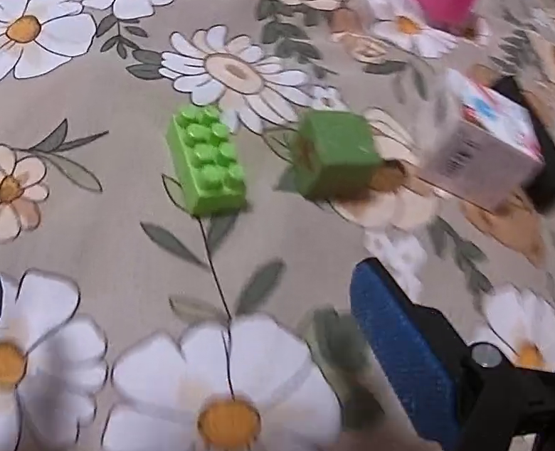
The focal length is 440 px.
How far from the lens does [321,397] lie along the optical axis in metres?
0.153

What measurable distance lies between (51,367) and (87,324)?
0.021 metres

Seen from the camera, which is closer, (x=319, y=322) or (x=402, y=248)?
(x=319, y=322)

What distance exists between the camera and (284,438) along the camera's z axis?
5.62 inches

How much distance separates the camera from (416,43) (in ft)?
0.924

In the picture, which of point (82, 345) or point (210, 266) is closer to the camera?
point (82, 345)

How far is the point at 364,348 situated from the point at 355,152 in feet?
0.266

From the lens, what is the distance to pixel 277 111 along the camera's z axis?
21.1 centimetres

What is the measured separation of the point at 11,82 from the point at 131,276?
0.364 feet

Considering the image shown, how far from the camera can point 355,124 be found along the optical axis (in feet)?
0.624

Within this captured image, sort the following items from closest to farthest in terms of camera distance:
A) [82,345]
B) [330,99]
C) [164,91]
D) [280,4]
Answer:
1. [82,345]
2. [164,91]
3. [330,99]
4. [280,4]

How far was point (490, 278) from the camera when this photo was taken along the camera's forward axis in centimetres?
20.5

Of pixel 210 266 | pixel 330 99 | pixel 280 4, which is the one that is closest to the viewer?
pixel 210 266

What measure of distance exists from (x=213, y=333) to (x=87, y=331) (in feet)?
0.147

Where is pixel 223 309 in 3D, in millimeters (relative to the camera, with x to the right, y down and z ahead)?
(-19, 31, 158)

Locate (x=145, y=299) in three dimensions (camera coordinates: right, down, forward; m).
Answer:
(-0.047, 0.028, 0.152)

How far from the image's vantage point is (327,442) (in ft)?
0.479

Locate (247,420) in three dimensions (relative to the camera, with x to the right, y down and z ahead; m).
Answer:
(-0.007, 0.069, 0.142)

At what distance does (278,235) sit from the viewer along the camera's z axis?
181mm

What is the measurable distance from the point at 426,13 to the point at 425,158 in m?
0.161

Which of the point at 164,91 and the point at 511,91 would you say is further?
the point at 511,91

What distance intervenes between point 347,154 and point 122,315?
111mm

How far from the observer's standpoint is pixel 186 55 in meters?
0.208
